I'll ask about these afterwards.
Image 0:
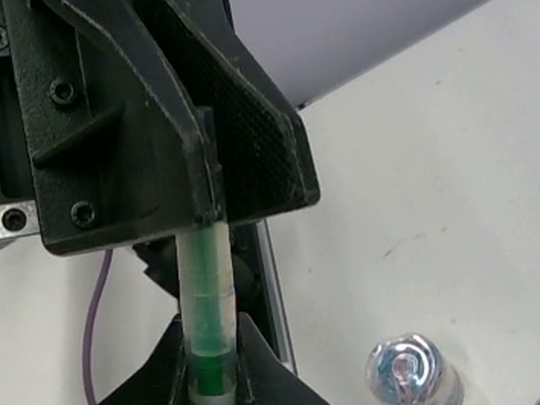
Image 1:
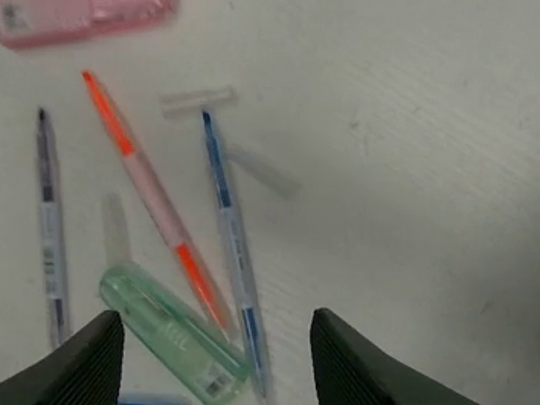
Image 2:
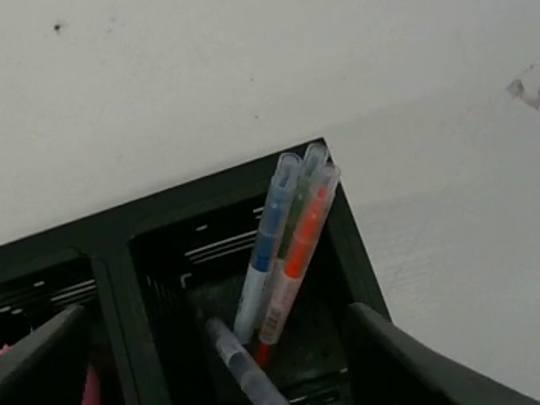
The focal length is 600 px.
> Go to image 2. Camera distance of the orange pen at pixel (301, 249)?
233 millimeters
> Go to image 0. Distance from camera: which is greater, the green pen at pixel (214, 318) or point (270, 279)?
Point (270, 279)
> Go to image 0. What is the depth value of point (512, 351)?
464 millimeters
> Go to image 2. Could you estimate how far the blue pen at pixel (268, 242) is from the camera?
236 millimeters
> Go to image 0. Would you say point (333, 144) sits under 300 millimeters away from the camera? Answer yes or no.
No
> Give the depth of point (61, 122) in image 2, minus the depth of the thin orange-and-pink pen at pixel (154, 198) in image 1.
110 millimeters
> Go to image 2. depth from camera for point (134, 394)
213 millimeters
